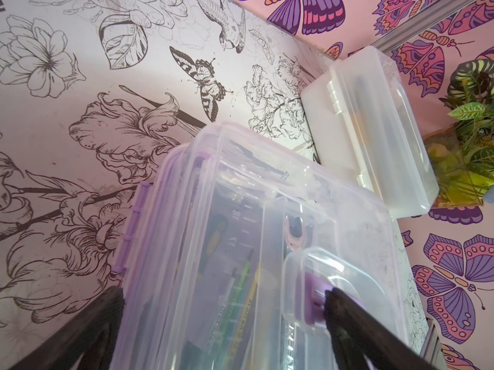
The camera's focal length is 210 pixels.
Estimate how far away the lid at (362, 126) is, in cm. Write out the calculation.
Physical size ≈ 25.3 cm
Endpoints: (340, 60), (394, 217)
Size in pixels = √((394 − 340)² + (217 − 60)²) = 166 px
Depth = focal length × physical size ÷ size in pixels = 210 × 25.3 ÷ 166 = 32.0 cm
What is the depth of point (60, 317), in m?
0.142
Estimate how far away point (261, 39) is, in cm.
37.1
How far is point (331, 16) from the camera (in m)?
0.467
